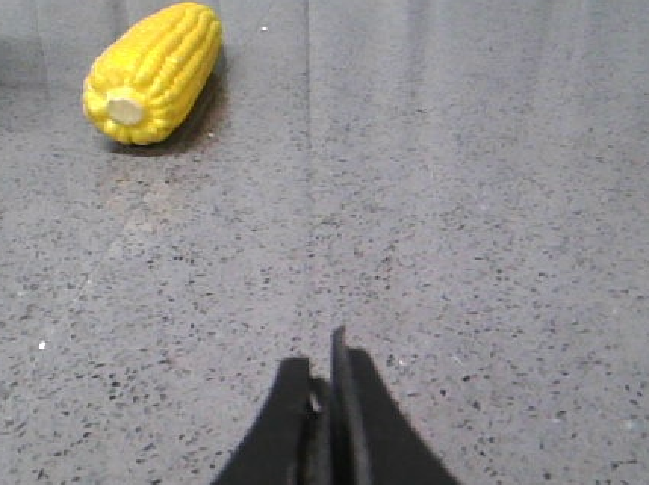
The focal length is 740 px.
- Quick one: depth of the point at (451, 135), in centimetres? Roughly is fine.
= 39
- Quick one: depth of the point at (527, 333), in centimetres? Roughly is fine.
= 25
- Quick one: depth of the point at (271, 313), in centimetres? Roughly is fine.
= 26
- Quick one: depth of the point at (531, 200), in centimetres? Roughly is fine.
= 33
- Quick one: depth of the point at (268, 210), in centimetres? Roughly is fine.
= 32
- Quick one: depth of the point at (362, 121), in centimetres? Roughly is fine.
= 40
